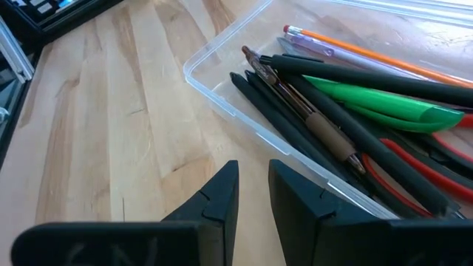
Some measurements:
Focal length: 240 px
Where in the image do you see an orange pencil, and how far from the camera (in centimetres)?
369,53, 17.2 cm
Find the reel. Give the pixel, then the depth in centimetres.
I'd need a view that shows the reel, and this one doesn't.
